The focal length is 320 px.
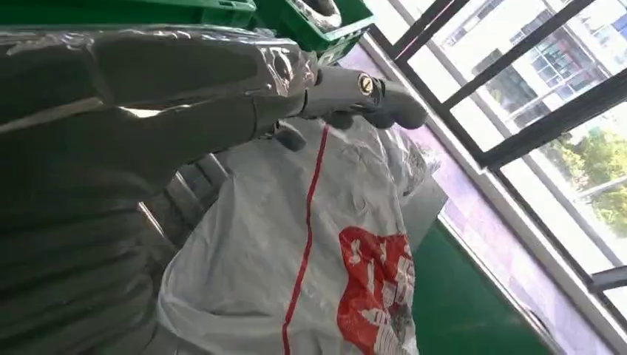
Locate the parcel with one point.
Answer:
(318, 251)

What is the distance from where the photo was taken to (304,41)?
0.54m
